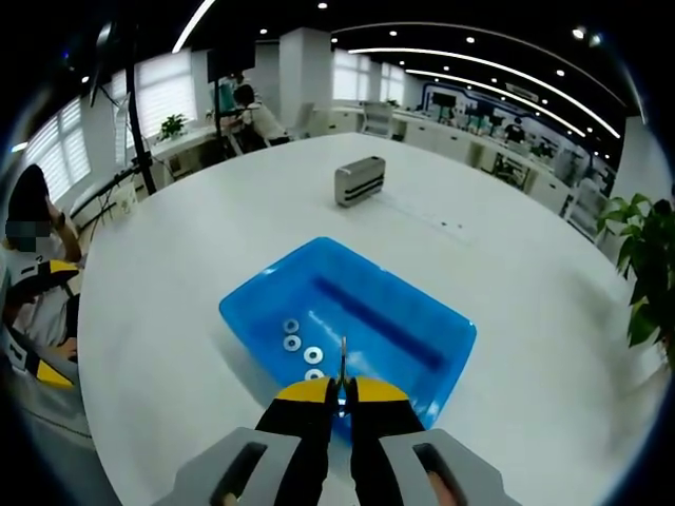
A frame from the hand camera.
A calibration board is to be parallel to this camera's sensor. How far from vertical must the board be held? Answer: 40°
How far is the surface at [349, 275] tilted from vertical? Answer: 7°
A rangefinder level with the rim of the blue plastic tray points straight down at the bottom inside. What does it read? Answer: 0.050 m
